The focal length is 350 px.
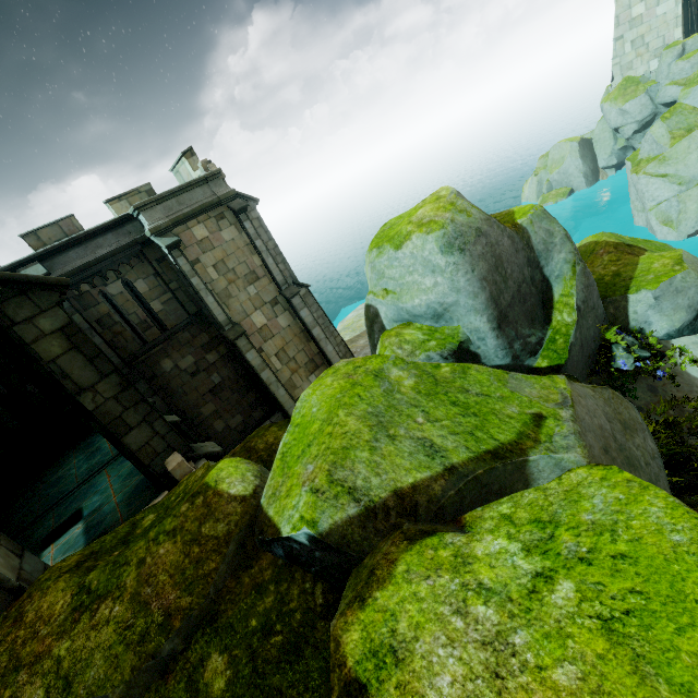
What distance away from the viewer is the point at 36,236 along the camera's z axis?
15.6 metres

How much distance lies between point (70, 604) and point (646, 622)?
4.72 m

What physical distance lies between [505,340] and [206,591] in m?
5.10

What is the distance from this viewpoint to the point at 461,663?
156 cm

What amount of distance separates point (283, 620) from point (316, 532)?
73 centimetres

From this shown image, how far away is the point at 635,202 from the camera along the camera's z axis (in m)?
28.1

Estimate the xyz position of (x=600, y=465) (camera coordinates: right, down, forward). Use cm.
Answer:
(157, 72, 217)

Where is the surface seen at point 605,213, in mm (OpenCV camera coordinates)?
(25965, -13727, 35281)

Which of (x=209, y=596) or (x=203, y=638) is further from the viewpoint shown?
(x=209, y=596)

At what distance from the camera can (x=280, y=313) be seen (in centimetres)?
1822

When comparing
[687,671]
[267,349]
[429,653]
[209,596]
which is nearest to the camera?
[687,671]

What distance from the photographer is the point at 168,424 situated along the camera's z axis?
704 cm

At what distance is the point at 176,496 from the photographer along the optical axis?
16.4 feet

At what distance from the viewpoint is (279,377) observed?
1808 cm

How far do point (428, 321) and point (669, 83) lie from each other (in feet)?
157

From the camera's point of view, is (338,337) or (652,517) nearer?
(652,517)

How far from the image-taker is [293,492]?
3.16m

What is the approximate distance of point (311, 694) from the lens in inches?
91.4

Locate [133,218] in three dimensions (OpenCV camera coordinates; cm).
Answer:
(-909, -550, 1473)

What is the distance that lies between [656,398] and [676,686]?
254 inches

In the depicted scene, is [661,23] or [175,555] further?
[661,23]

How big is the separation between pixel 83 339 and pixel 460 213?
6.75 m

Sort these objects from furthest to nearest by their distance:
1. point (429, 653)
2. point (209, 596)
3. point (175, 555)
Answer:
point (175, 555)
point (209, 596)
point (429, 653)
